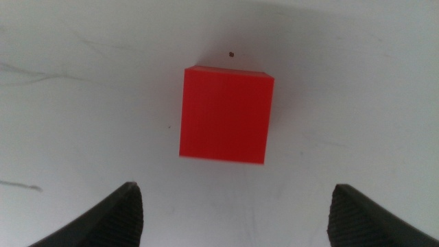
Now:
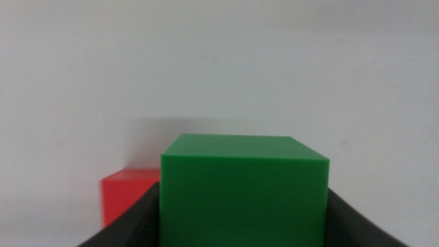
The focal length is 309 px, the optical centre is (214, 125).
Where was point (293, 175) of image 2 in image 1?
moved
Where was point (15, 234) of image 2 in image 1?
out of view
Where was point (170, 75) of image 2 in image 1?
out of view
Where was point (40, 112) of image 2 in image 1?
out of view
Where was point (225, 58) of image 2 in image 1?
out of view
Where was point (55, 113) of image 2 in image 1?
out of view
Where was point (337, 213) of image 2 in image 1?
on the gripper
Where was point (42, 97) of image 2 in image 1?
out of view
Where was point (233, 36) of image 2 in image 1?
out of view
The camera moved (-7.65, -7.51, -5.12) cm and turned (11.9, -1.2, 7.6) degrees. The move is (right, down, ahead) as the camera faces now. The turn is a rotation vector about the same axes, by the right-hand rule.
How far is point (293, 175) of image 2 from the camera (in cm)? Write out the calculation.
Same point in image 1: it moved, so can't triangulate
Depth by eye ≈ 9.4 cm
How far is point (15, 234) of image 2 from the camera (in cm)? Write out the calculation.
Same point in image 1: out of view, so can't triangulate
Depth by eye ≈ 26.9 cm
